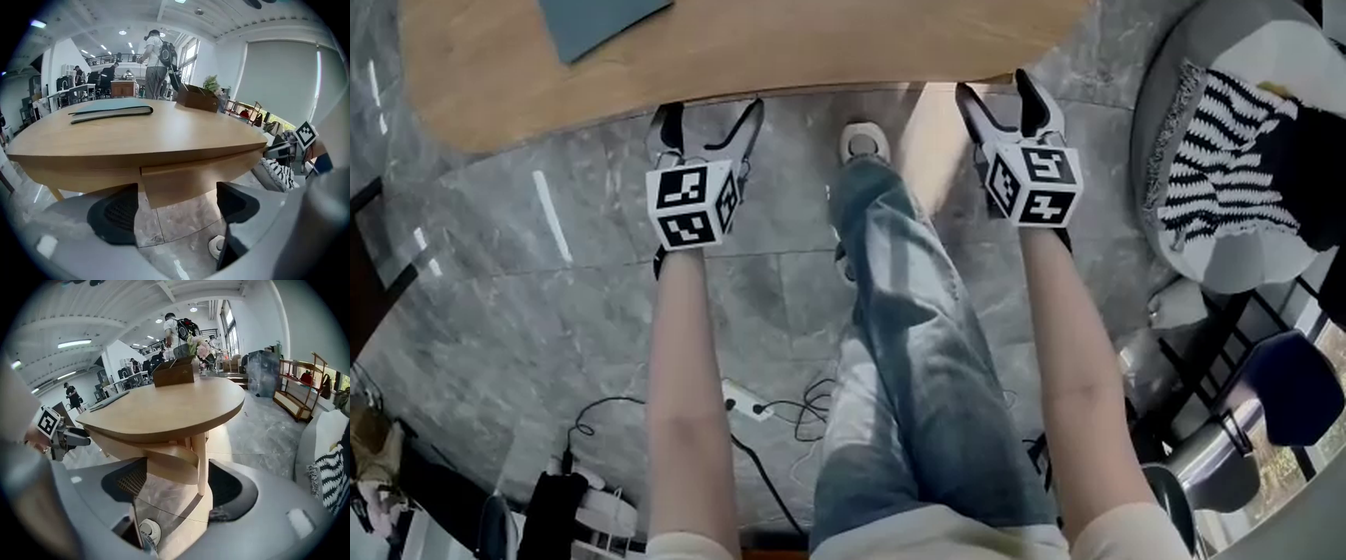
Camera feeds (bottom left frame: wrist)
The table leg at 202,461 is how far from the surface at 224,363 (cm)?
approximately 356.6cm
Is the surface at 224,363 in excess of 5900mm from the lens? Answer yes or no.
no
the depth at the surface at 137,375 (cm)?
approximately 246.1cm
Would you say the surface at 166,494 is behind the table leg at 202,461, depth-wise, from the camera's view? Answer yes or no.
yes
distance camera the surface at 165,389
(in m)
approximately 0.273m
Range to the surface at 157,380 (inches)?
approximately 13.9in
